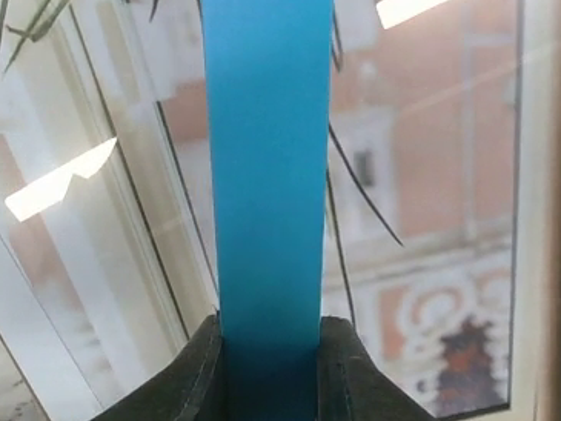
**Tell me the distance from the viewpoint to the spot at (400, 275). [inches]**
~7.7 inches

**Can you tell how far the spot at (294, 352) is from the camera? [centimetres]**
~12.1 centimetres

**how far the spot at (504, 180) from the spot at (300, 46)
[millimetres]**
~111 millimetres

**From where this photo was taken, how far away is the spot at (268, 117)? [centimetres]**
~9.9 centimetres

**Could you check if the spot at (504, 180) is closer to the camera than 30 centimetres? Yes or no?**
yes

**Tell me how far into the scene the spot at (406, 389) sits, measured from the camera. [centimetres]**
~22.1 centimetres

